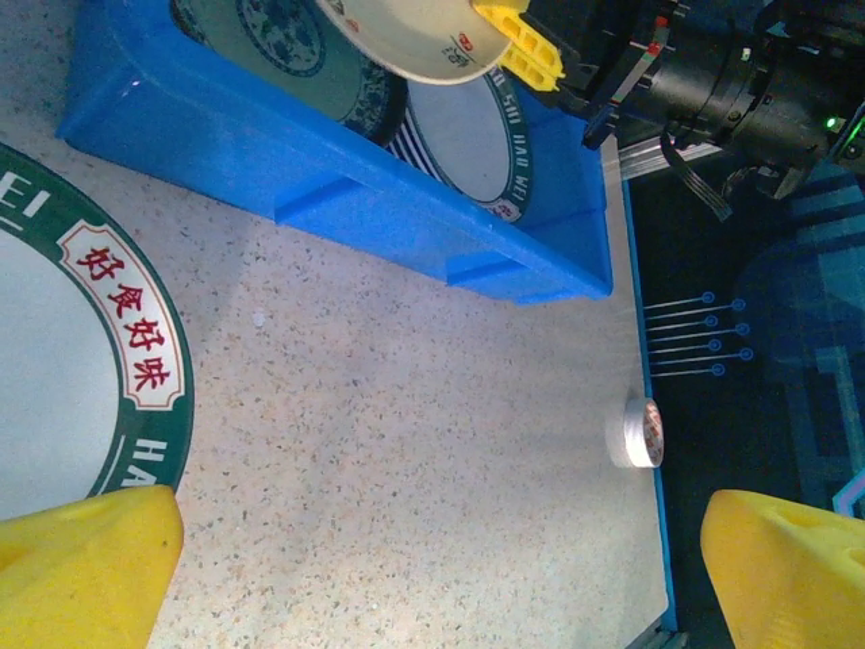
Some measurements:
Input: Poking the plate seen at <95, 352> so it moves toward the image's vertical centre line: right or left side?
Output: Left
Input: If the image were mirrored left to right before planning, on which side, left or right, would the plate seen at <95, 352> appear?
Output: Right
